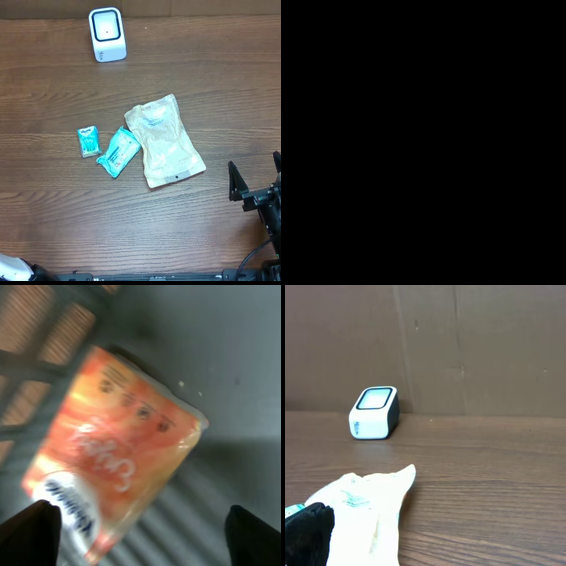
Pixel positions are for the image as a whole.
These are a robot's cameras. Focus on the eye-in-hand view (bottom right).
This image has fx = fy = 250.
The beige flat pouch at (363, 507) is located twenty-eight centimetres from the end effector's fingertips.
